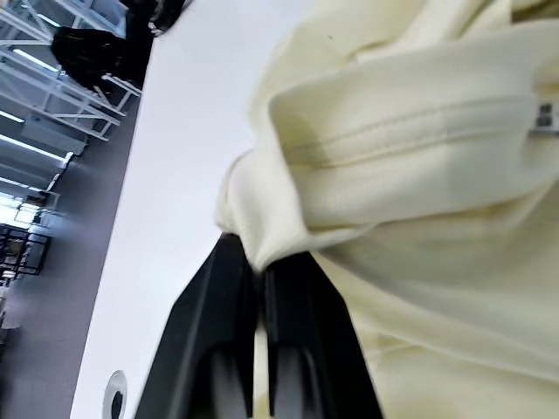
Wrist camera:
[request] I need to know which of the point at (410, 147) and the point at (542, 194) is farther from the camera. Reply in plain English.
[reply] The point at (542, 194).
[request] Depth reading at the point at (115, 394)? Measure in millimetres. Reply in plain English.
[reply] Roughly 316 millimeters from the viewpoint.
[request] Distance of the point at (394, 132) from camera < 90 millimeters?
[reply] Yes.
[request] i need the depth for the point at (175, 327)
Measure in millimetres. Reply in plain English.
[reply] Maybe 61 millimeters.
[request] How far apart are the point at (410, 147) and the point at (542, 194) in real space, point to point? Measure in millimetres. Reply in plain English.
[reply] About 60 millimeters, straight-line.
[request] the depth at the point at (391, 127)? Measure in millimetres. Reply in plain English.
[reply] I'd say 68 millimeters.
[request] Camera distance of the point at (179, 307)? Measure in millimetres. Reply in plain English.
[reply] It's about 62 millimeters away.
